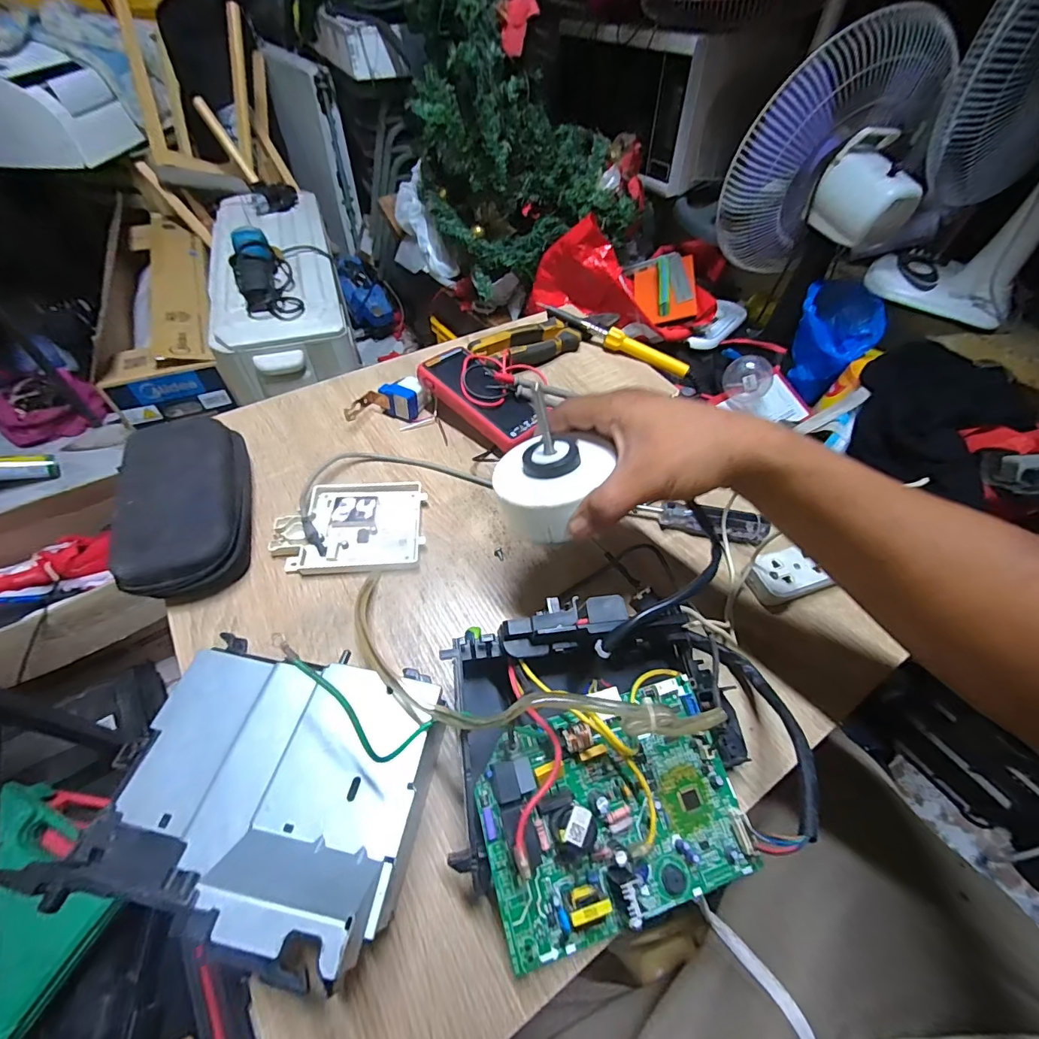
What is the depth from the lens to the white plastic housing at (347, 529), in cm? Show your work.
Edges: (269, 544), (425, 540)
Real size across the view ≈ 15.1 cm
Size in pixels = √((425 - 269)² + (544 - 540)²) = 156 px
Focal length ≈ 450 px
Depth = focal length · real size / size in pixels = 450 · 15.1 / 156 = 43.6 cm
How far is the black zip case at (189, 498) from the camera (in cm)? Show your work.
Edges: (182, 418), (182, 603)
Real size across the view ≈ 16.8 cm
Size in pixels = 603 - 418 = 185 px
Depth = focal length · real size / size in pixels = 450 · 16.8 / 185 = 40.9 cm
